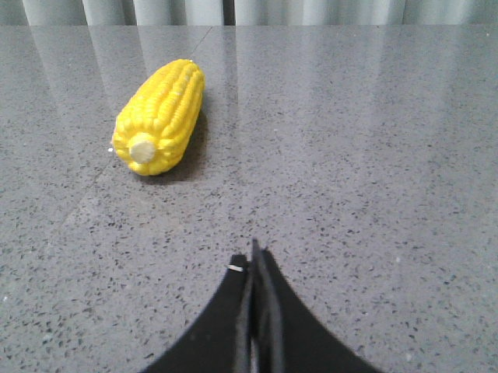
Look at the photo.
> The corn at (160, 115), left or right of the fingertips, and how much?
Left 57 millimeters
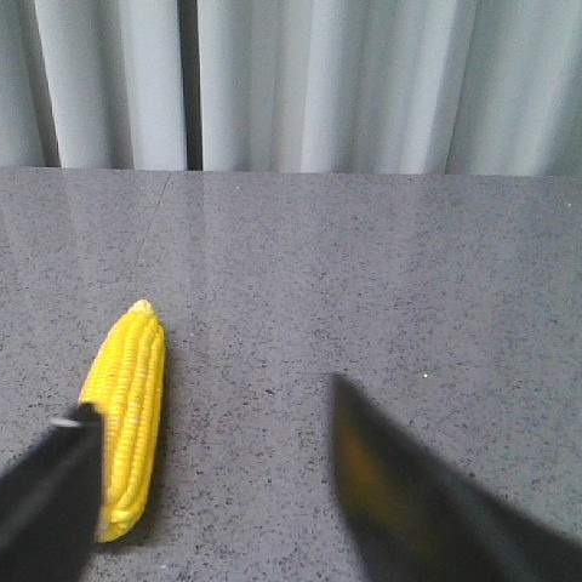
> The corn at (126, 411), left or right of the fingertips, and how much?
Left 49 millimeters
